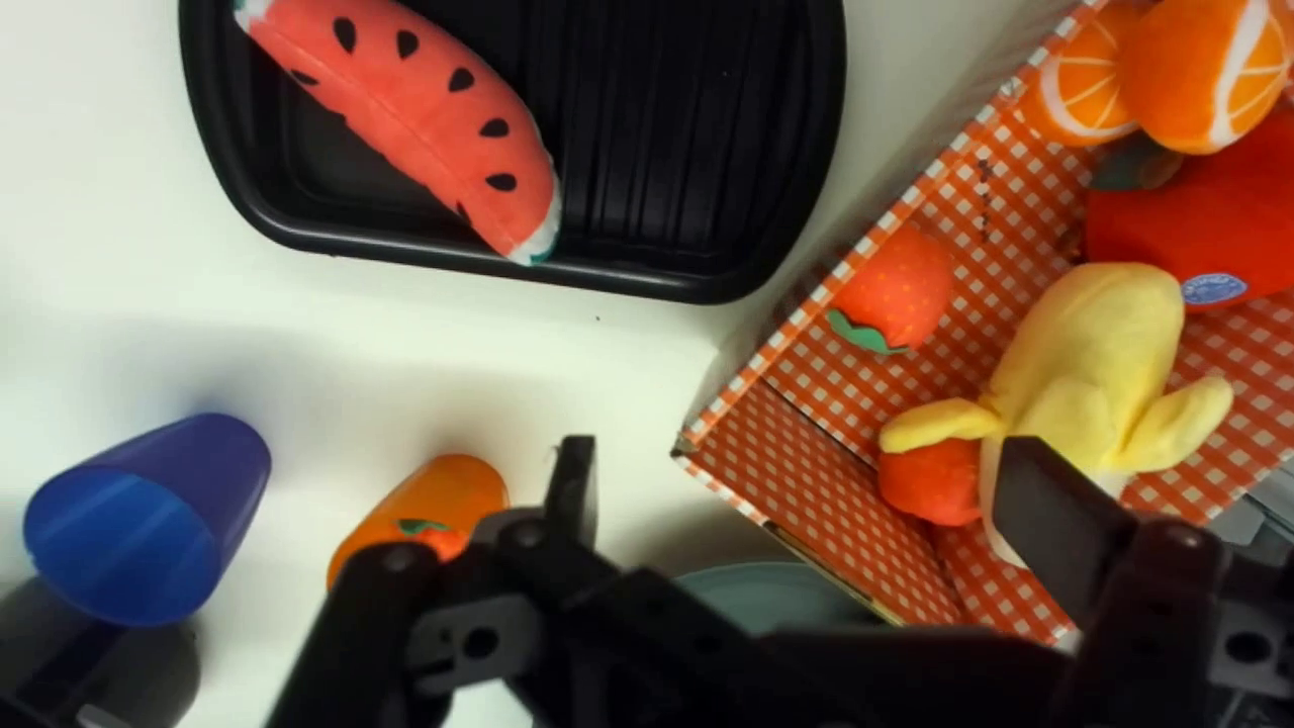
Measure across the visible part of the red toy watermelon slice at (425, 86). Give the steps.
Real size ≈ 5.3 cm
Endpoints: (372, 149), (462, 43)
Size in the image = sqrt((462 - 372)^2 + (149 - 43)^2) = 139 px
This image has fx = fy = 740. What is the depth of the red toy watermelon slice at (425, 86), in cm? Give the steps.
Depth = focal length * real size / size in the image = 740 * 5.3 / 139 = 28.2 cm
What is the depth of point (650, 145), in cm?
32.6
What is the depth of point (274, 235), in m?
0.313
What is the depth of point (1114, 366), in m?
0.266
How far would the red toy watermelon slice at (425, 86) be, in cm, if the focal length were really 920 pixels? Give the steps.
Depth = focal length * real size / size in the image = 920 * 5.3 / 139 = 35.1 cm
